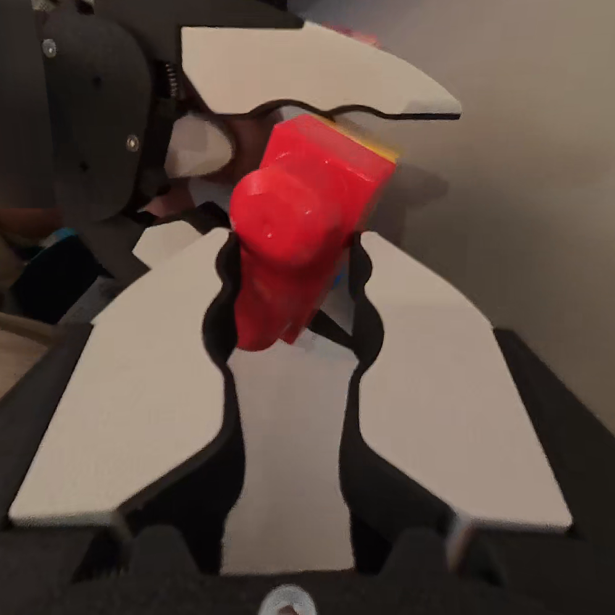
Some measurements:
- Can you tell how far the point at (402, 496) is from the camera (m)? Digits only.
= 0.07
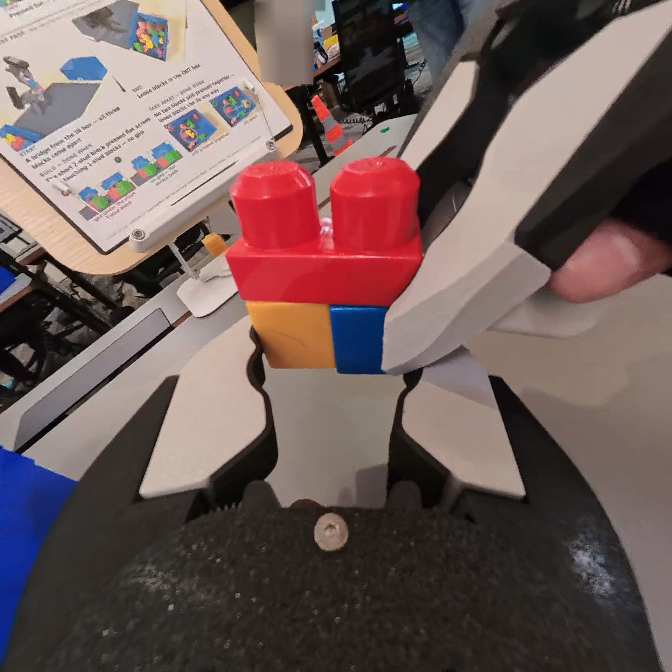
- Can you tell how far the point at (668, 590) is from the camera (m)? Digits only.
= 0.11
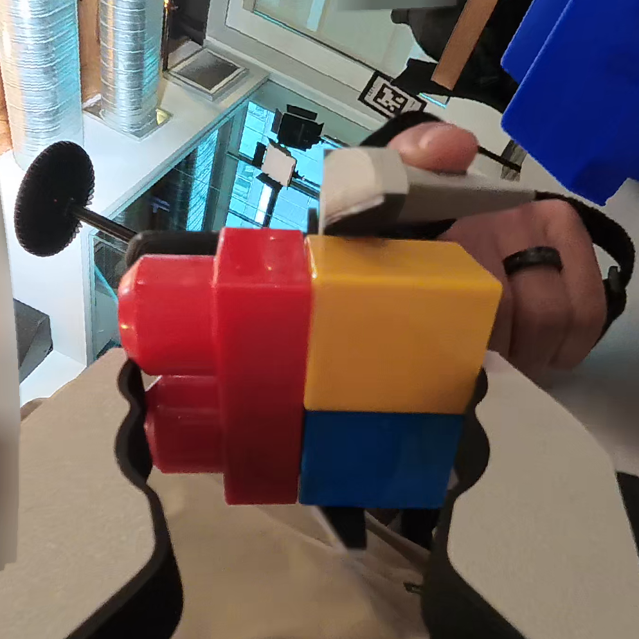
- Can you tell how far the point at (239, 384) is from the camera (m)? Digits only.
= 0.11
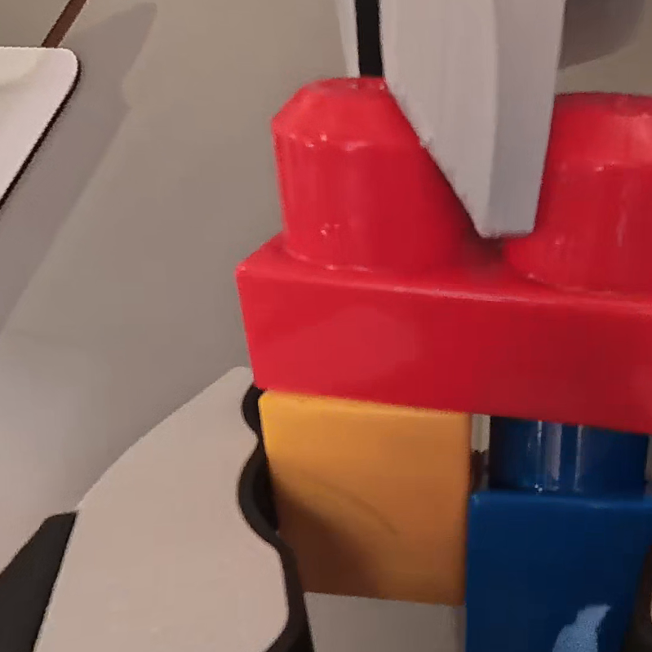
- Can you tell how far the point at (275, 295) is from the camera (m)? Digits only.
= 0.09
